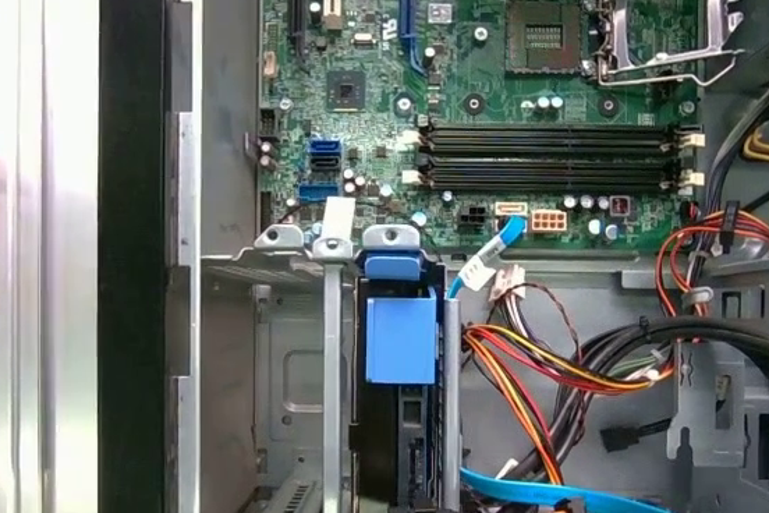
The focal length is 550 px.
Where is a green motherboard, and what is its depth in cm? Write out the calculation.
Position in the image: (492, 55)
Edge pixels: (261, 111), (697, 114)
Apparent size = sqrt((697 - 261)^2 + (114 - 111)^2) = 436 px
Real size ≈ 24.3 cm
Depth = focal length * real size / apparent size = 550 * 24.3 / 436 = 30.7 cm
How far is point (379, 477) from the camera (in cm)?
17.4
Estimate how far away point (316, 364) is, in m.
0.326
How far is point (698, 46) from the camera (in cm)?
29.5
